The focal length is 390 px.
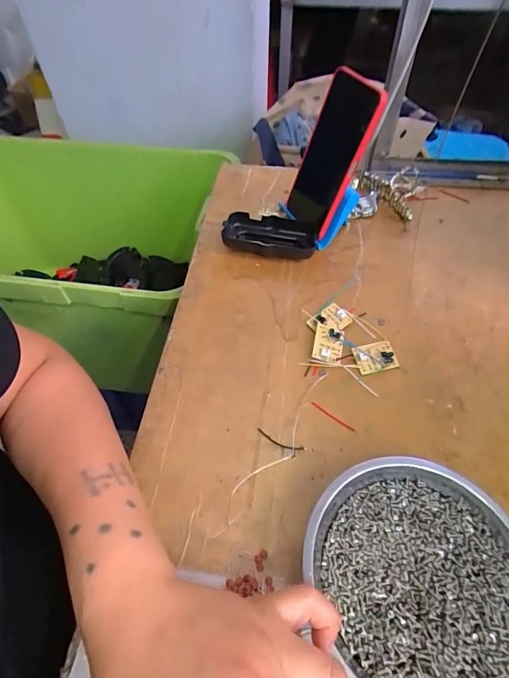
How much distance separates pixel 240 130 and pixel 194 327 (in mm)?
668

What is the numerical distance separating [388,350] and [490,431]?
0.11m

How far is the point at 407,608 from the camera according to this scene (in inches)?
9.66

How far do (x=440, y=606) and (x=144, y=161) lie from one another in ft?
2.70

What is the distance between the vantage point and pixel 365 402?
0.36 m

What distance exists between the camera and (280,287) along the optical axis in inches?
17.32

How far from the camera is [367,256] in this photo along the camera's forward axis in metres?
0.47

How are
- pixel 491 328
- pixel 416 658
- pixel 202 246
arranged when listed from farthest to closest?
pixel 202 246 > pixel 491 328 > pixel 416 658

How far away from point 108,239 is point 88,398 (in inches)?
30.39

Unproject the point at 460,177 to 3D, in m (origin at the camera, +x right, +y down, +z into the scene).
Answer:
(0.290, -0.228, 0.550)

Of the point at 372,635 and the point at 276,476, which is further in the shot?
the point at 276,476

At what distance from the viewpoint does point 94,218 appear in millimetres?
928

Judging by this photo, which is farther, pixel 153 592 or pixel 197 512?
pixel 197 512

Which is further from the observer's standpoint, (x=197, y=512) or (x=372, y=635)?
(x=197, y=512)

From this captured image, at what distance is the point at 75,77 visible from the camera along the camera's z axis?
900mm

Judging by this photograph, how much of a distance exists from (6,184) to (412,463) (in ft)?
3.26

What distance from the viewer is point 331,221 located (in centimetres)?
44.7

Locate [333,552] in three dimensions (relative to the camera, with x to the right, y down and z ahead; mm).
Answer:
(53, 145, 264)

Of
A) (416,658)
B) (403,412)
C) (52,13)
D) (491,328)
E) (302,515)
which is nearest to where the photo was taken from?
(416,658)

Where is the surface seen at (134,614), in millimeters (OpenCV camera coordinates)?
(-60, 137, 195)

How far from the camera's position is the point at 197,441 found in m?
0.33

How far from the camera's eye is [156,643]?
182 millimetres

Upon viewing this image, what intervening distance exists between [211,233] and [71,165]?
0.53m
